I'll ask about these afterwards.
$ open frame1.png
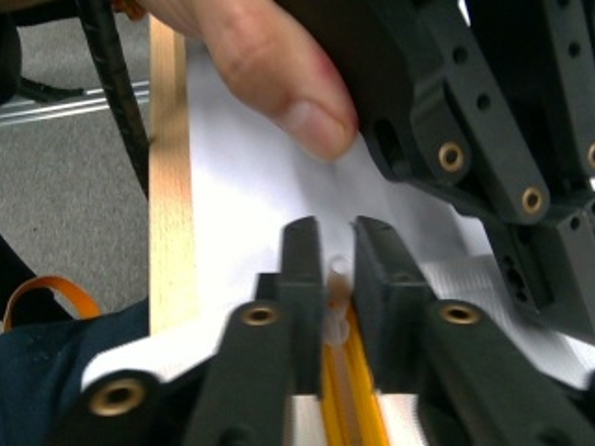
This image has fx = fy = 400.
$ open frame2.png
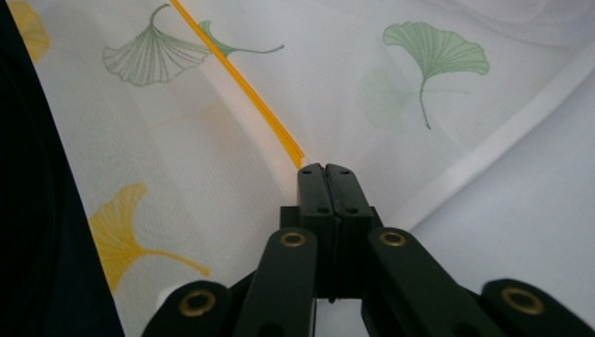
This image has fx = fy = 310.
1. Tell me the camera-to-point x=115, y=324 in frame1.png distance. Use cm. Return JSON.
{"estimate_cm": 19.5}
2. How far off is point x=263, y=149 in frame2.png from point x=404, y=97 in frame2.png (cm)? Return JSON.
{"estimate_cm": 8.2}
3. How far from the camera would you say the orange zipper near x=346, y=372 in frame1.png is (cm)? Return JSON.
{"estimate_cm": 10.5}
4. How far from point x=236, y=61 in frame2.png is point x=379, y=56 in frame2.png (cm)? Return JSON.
{"estimate_cm": 8.9}
